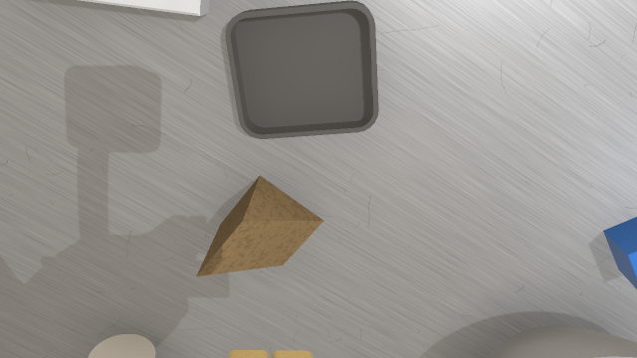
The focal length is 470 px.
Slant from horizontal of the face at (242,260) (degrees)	49°
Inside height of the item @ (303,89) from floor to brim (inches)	0.5 inches
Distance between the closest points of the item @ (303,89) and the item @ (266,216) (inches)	1.2 inches
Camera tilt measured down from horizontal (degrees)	65°
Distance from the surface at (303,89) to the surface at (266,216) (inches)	2.9 inches
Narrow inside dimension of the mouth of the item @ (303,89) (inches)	2.5 inches
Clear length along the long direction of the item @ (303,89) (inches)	2.8 inches
